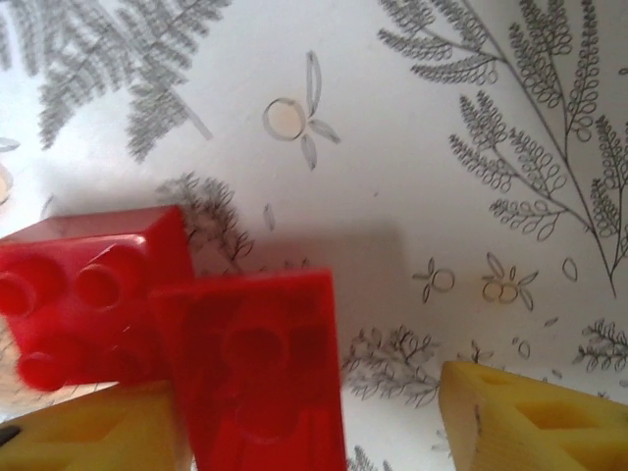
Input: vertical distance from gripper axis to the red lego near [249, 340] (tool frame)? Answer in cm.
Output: 2.7 cm up
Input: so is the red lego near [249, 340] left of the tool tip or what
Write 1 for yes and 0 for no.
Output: 1
